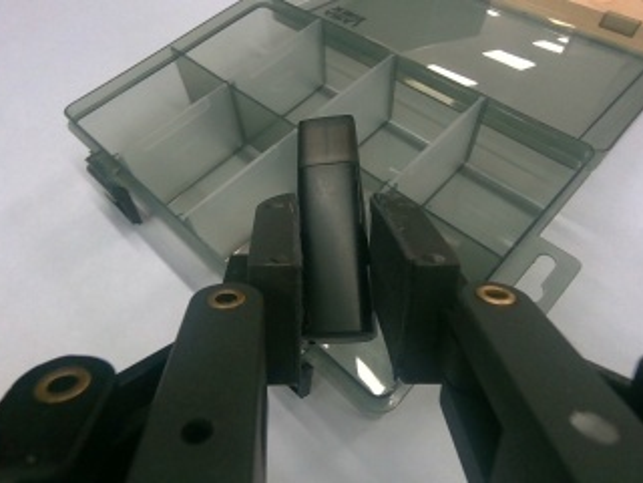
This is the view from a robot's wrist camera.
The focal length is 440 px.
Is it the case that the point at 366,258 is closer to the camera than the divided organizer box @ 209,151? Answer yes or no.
Yes.
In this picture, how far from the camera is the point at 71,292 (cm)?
19.6 cm.
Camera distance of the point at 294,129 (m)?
0.184 m.
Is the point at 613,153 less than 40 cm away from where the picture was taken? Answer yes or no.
Yes.
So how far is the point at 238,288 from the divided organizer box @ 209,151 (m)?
0.159 m.
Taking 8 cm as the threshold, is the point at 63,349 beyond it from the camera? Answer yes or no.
Yes.
